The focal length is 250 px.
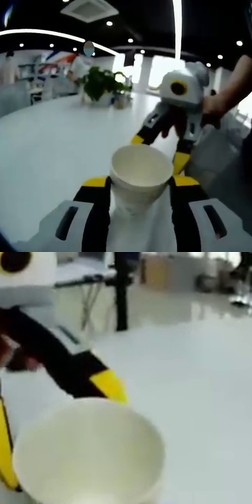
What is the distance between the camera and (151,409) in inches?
13.92

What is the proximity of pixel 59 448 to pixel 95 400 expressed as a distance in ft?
0.10

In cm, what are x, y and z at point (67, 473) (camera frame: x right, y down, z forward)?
(-2.8, 4.7, 11.7)

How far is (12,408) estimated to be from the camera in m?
0.35

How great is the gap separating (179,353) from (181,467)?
308 mm

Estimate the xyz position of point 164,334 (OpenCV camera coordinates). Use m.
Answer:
(0.099, -0.110, 0.632)

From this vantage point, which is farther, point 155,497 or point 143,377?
point 143,377

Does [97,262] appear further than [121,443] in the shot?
Yes

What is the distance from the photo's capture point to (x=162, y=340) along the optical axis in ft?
1.94

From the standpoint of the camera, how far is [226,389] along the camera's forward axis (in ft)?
1.33

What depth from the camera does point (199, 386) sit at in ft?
1.34

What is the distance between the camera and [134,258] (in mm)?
5232

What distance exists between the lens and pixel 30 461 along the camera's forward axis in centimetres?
10.2

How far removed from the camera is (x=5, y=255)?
14.1 centimetres

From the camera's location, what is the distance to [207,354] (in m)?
0.53

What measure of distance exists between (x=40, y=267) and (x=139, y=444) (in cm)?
13.8

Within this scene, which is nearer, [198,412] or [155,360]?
[198,412]

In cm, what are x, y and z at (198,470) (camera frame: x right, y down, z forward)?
(8.2, 9.9, 25.8)

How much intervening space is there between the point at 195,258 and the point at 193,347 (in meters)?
5.09

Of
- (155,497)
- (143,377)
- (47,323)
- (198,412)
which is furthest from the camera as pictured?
(143,377)

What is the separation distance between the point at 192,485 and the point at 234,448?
3.31 inches

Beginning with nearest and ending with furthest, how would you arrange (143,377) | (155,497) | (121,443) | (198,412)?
(155,497)
(121,443)
(198,412)
(143,377)

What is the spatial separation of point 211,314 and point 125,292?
11.726ft
